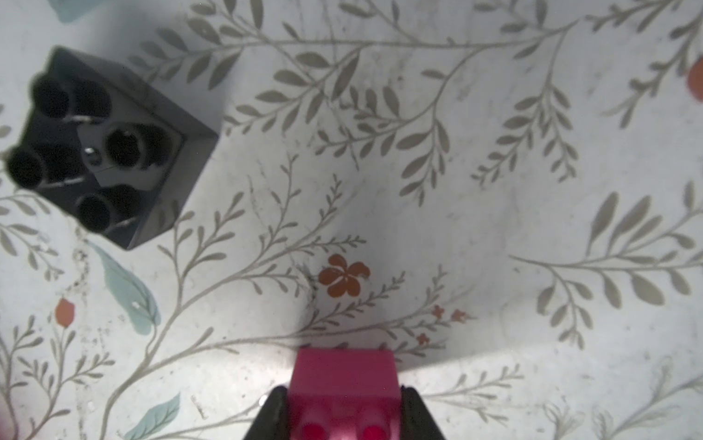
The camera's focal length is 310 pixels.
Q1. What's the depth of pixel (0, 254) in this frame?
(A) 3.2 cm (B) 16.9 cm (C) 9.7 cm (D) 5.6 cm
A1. (C) 9.7 cm

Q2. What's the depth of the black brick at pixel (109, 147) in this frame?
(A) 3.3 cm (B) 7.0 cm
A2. (B) 7.0 cm

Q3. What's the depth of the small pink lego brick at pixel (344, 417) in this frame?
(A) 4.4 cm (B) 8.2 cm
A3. (B) 8.2 cm

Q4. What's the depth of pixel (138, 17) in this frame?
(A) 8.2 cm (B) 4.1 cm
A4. (A) 8.2 cm

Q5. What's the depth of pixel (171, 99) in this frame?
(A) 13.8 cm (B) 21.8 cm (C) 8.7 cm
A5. (C) 8.7 cm

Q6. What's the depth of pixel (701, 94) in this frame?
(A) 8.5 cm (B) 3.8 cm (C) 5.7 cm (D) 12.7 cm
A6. (A) 8.5 cm

